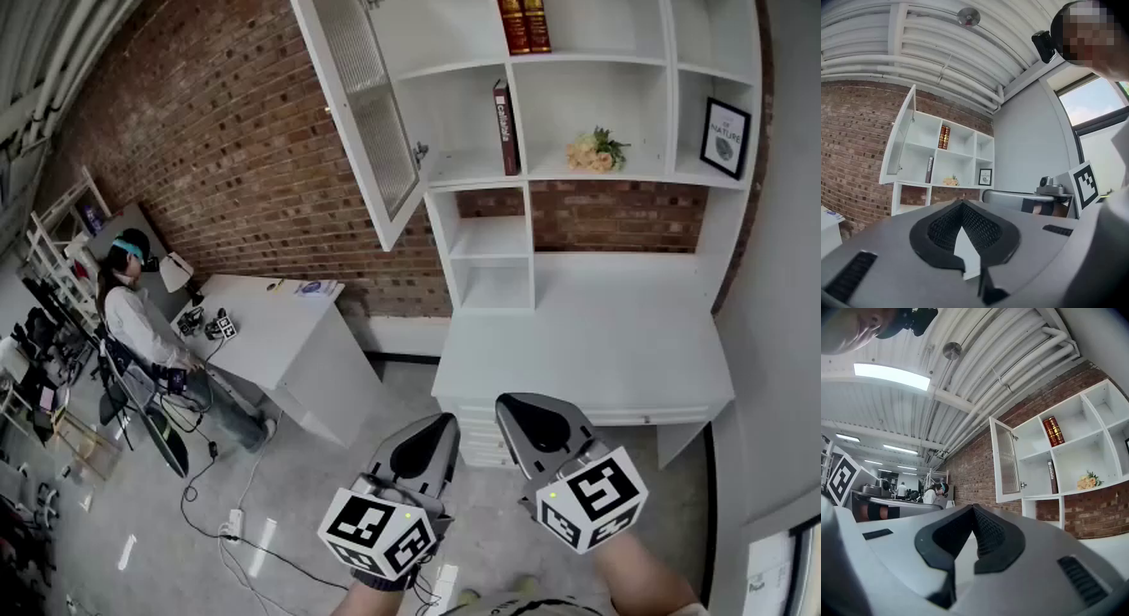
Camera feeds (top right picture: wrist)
1. What is the depth value of the door at (x=901, y=135), in centimetres? Digits only.
47.8
2. Point (x=1004, y=175) — depth, in centimetres? Digits only.
134.9
3. How far does the camera sit from point (x=951, y=180), in centimetres? Digits only.
78.6
4. Estimate the camera's range to point (x=921, y=105). (Unit: centimetres) Digits only.
103.0
5. Compute the depth of point (x=946, y=174) in camera coordinates. (Unit: centimetres) Digits only.
98.5
